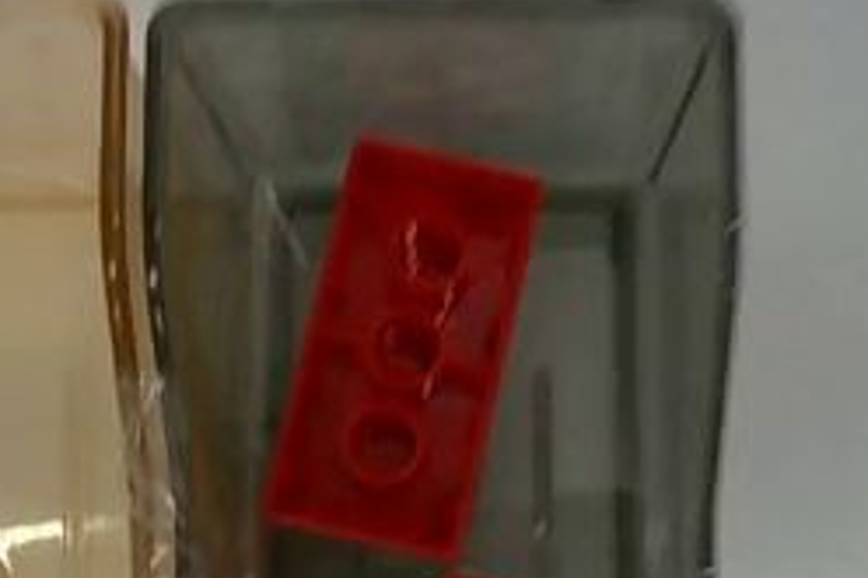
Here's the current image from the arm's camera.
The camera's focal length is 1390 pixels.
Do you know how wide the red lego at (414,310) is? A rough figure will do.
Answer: 32 millimeters.
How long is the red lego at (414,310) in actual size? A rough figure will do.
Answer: 63 millimeters.
